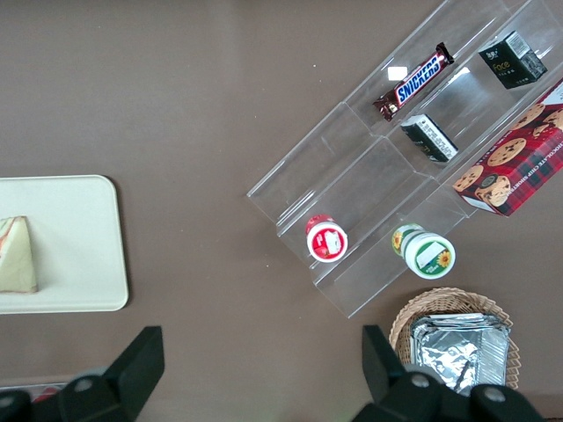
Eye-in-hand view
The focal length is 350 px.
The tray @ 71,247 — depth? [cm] Approx. 64.4 cm
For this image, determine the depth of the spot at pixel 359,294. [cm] Approx. 61.2 cm
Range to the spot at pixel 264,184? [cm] Approx. 61.0 cm
